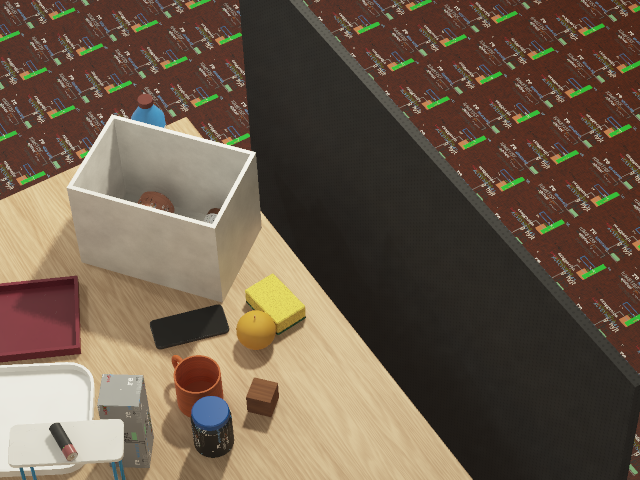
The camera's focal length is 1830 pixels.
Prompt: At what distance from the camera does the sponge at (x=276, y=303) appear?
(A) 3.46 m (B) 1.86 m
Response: A

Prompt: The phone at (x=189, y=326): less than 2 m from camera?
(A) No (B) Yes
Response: A

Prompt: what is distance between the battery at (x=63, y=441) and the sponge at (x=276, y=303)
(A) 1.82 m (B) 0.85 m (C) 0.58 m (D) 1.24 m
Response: C

